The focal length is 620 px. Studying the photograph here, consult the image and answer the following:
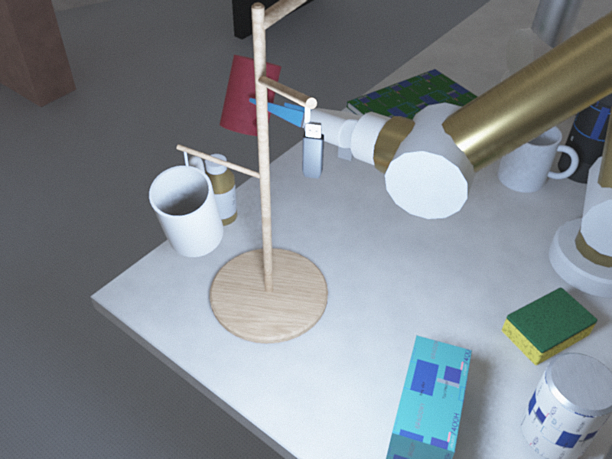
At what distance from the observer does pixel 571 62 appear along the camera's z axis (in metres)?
0.67

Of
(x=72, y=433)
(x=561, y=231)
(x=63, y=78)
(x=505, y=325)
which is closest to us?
(x=505, y=325)

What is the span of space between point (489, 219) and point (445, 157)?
0.30 meters

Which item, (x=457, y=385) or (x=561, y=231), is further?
(x=561, y=231)

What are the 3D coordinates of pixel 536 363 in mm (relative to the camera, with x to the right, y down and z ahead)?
(287, 167, 774)

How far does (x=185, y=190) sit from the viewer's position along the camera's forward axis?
2.460 feet

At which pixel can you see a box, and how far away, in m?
[431,402], 0.657 m

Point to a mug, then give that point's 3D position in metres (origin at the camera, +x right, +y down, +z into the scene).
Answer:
(535, 163), at (0.357, -0.103, 0.970)

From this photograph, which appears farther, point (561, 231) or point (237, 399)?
point (561, 231)

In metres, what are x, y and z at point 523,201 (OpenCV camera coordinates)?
(0.349, -0.045, 0.997)

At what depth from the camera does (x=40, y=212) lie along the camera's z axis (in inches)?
80.92

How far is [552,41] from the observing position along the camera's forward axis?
109.3 centimetres

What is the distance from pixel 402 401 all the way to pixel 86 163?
1.86 m

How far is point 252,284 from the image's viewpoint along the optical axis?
0.85m

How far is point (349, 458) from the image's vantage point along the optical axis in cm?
68.9

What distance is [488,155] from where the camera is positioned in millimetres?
723

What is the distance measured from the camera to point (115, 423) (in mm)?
1527

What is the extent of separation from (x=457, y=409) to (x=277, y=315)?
263 millimetres

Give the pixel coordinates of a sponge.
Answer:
(548,325)

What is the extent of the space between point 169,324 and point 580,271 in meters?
0.56
